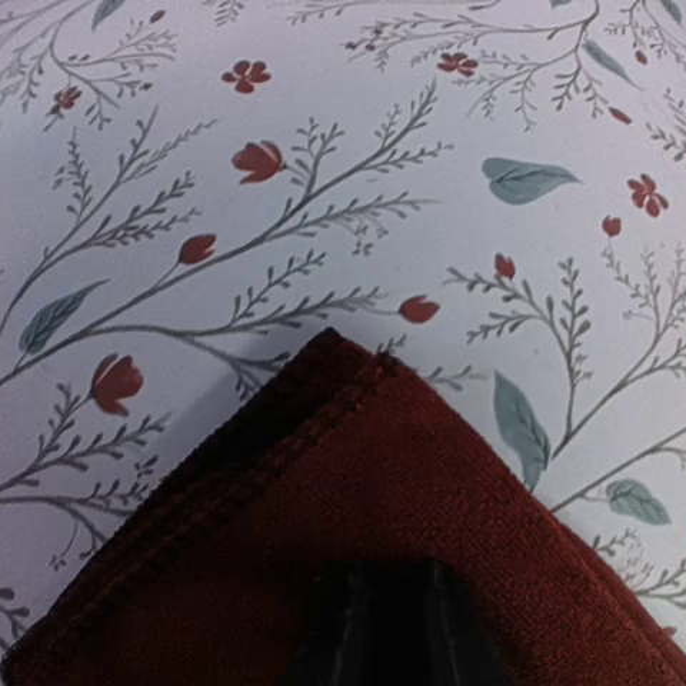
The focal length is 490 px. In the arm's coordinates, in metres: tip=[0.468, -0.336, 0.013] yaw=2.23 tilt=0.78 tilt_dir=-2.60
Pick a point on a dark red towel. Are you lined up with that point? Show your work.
Dark red towel: pixel (348, 463)
Spot straight below the gripper: (398, 582)
Gap right in the picture ≈ -0.010 m
Gap up in the picture ≈ 0.026 m
Picture right, in the arm's axes = (cos(yaw), sin(yaw)) = (cos(2.23), sin(2.23)) = (-0.612, 0.790)
Picture up, in the arm's axes = (-sin(yaw), cos(yaw)) = (-0.790, -0.612)
Move = gap right × picture right + gap up × picture up = -0.010 × (-0.612, 0.790) + 0.026 × (-0.790, -0.612) = (-0.014, -0.024) m
Goal = tip + move = (0.468, -0.336) + (-0.014, -0.024) = (0.454, -0.360) m
Length of the move = √((-0.014)² + (-0.024)²) = 0.028 m
Lined up (within 0.02 m)? 0.028 ≥ 0.02, so no
